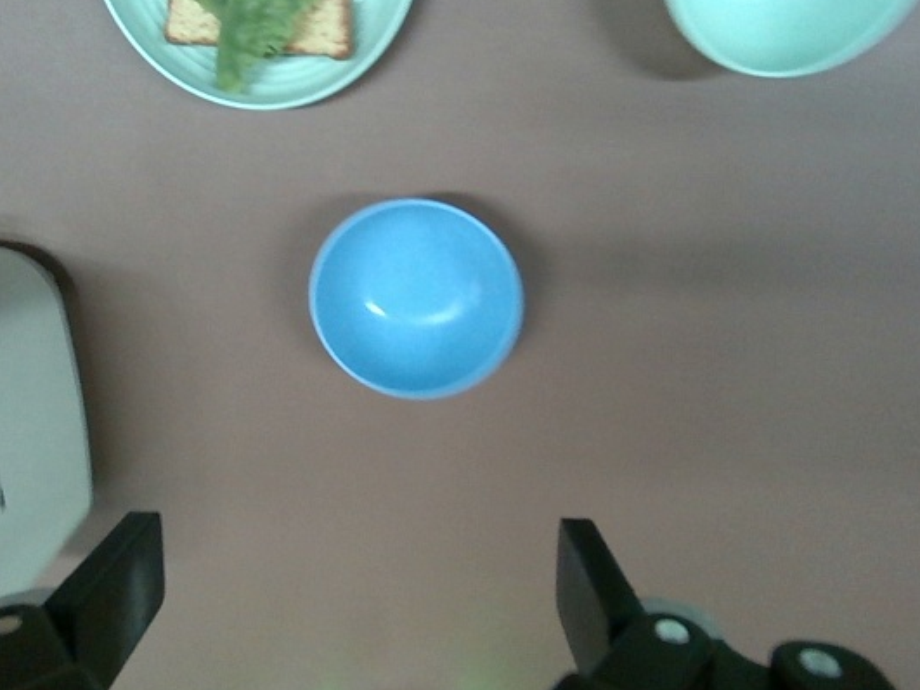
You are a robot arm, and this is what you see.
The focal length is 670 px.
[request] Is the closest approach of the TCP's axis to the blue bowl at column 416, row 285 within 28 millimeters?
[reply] No
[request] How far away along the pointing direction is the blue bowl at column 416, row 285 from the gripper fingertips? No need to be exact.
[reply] About 309 millimeters along the axis.
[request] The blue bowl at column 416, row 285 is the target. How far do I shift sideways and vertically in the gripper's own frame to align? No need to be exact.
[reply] Move the gripper 19 millimeters to the right and 46 millimeters up.
